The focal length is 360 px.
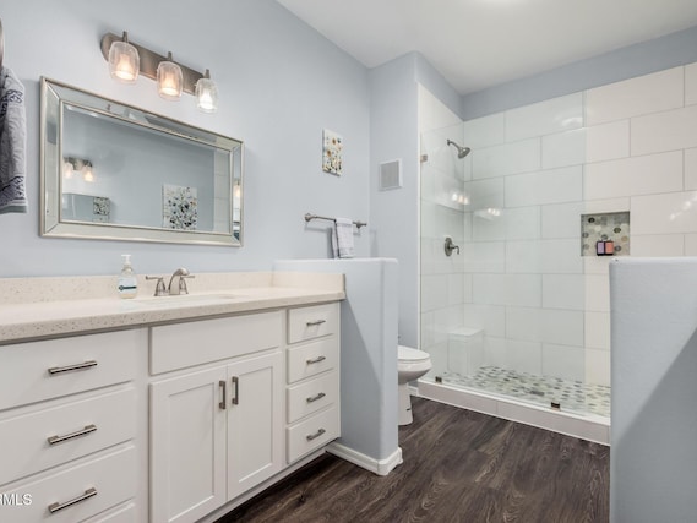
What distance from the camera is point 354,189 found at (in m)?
2.93

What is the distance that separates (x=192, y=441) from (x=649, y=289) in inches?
60.7

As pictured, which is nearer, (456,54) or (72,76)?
(72,76)

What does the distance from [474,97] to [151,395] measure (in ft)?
12.0

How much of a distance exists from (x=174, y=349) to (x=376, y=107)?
101 inches

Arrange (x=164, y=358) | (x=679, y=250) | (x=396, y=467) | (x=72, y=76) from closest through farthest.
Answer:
(x=164, y=358) → (x=72, y=76) → (x=396, y=467) → (x=679, y=250)

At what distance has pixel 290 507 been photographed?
1459 mm

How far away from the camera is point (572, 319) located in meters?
2.77

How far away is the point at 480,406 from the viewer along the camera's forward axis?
8.07 ft

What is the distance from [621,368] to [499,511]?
0.77m

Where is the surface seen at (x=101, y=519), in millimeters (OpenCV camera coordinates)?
(-691, 721, 991)

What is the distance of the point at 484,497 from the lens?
1.56 meters

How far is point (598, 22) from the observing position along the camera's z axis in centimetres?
255

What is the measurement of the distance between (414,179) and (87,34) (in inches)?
83.3

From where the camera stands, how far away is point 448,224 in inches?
120

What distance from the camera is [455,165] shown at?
3114 mm

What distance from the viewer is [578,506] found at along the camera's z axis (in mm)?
1509

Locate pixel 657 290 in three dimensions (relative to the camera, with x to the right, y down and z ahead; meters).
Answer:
(0.94, 0.09, 1.14)

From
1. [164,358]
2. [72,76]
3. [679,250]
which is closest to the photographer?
[164,358]

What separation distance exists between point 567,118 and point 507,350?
1.87m

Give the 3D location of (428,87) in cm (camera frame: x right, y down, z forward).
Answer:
(64, -142, 299)

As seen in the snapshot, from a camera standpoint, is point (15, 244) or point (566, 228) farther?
point (566, 228)
